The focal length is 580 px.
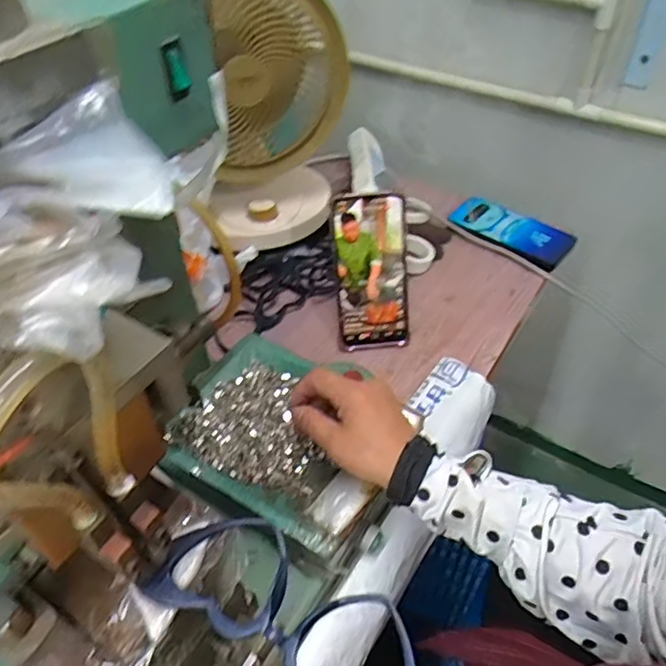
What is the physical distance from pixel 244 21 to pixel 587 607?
58.6cm

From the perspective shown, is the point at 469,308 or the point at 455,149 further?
the point at 455,149

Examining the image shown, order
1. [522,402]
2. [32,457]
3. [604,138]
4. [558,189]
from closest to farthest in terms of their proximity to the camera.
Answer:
[32,457]
[604,138]
[558,189]
[522,402]

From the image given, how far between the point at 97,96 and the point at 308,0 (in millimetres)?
501

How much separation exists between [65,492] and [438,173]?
102.4 centimetres

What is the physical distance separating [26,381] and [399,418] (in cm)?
31.3

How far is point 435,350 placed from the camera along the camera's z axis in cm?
64.6

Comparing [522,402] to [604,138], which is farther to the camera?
[522,402]

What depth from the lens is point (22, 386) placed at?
17.2cm

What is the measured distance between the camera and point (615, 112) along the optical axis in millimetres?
838

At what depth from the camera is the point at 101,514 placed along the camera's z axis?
0.251 m

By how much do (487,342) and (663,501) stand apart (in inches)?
38.02

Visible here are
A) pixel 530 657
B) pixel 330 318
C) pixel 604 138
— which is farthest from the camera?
pixel 604 138

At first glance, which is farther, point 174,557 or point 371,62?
point 371,62

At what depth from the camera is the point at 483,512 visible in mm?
402

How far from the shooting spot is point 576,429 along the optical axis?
1307 mm

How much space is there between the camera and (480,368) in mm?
642

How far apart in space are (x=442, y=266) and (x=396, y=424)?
1.179ft

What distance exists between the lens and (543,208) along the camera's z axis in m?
1.105

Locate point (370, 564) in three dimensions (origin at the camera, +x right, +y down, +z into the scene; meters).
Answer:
(0.032, 0.196, 0.493)

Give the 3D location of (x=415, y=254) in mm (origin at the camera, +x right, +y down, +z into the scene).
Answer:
(107, -103, 759)

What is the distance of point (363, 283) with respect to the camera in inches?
24.69

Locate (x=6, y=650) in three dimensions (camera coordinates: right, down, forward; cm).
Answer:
(-15.1, 14.7, 27.0)
